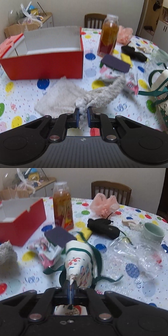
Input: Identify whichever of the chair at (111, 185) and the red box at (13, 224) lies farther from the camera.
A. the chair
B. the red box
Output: A. the chair
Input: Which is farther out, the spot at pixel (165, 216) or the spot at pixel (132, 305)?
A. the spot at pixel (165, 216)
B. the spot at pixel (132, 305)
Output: A. the spot at pixel (165, 216)
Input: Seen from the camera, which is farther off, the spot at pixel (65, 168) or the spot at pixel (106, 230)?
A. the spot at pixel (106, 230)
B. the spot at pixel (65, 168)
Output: B. the spot at pixel (65, 168)
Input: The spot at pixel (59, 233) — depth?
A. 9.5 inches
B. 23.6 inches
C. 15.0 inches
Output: C. 15.0 inches
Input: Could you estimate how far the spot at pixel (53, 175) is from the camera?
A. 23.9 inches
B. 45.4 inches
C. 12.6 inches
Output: B. 45.4 inches
